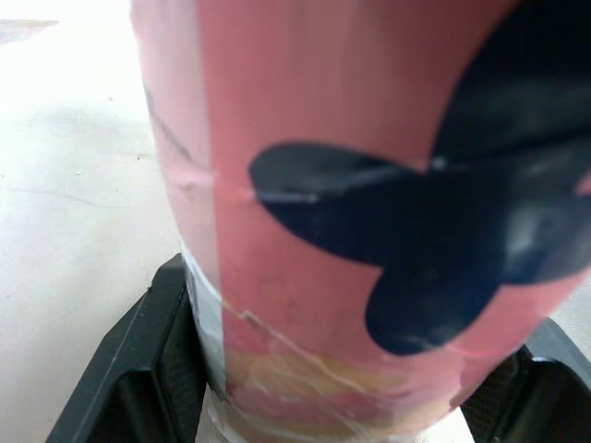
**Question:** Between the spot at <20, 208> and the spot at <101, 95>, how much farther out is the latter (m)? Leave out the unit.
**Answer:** 0.05

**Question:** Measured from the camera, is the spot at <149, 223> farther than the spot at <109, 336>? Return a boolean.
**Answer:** True

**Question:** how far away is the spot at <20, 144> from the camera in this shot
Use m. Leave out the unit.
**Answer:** 0.14

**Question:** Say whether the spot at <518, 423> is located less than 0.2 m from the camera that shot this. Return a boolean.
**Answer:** True

